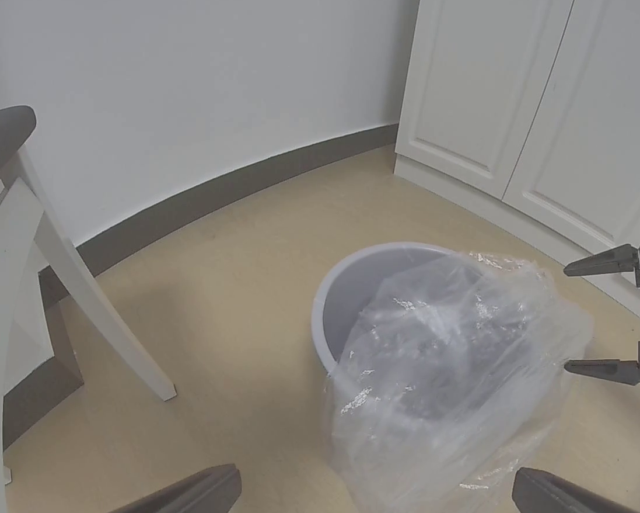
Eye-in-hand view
1. For this image, determine the depth of the surface at (522, 242). Use a full sentence.
From where the picture was taken, the surface at (522, 242) is about 79.2cm away.
2. depth from camera for the surface at (446, 177)
Use a full sentence.
The surface at (446, 177) appears at a camera distance of 92.2cm.
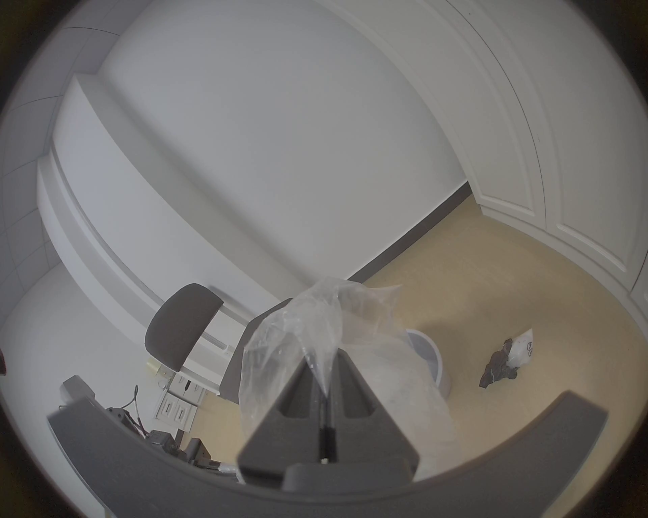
3. For this image, determine the depth of the surface at (436, 172). Use a full sentence.
From where the picture was taken, the surface at (436, 172) is about 79.9cm away.
4. depth from camera for the surface at (377, 125)
Use a full sentence.
The surface at (377, 125) appears at a camera distance of 69.3cm.
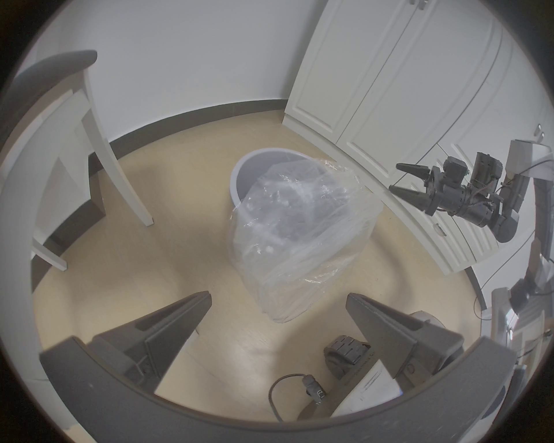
5. For this image, determine the depth of the surface at (219, 157). Use a full sentence.
From where the picture was taken, the surface at (219, 157) is about 58.8cm away.
6. depth from camera for the surface at (272, 350)
Use a full sentence.
The surface at (272, 350) appears at a camera distance of 30.2cm.
